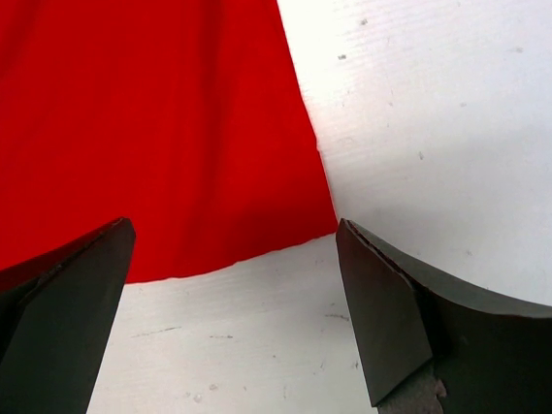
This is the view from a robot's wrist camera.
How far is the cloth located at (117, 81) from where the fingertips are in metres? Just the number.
0.141
